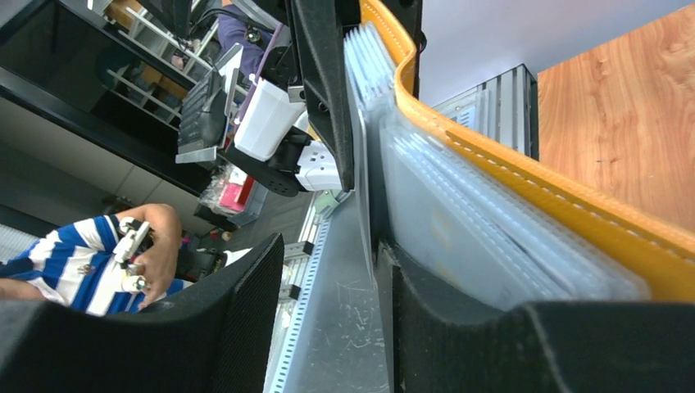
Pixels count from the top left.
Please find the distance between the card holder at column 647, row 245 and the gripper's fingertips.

It measures 10.6 cm.

